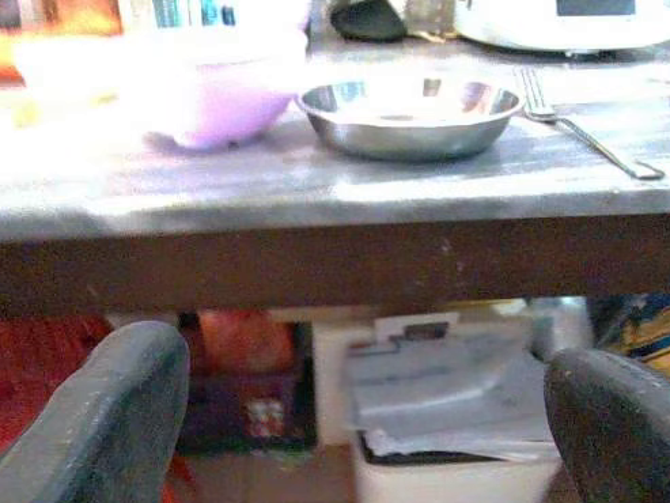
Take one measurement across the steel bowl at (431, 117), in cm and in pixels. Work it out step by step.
Real size ≈ 12.7 cm
Edge pixels: (309, 117), (510, 117)
Apparent size = 510 - 309 = 201 px
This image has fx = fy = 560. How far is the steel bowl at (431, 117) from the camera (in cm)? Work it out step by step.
Distance from the camera = focal length × real size / apparent size = 560 × 12.7 / 201 = 35.4 cm
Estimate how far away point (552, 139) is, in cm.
40.0
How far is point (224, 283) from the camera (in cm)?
36.6
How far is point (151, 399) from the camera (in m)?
0.080
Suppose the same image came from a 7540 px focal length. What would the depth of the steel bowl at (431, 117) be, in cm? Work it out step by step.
Distance from the camera = focal length × real size / apparent size = 7540 × 12.7 / 201 = 476.4 cm
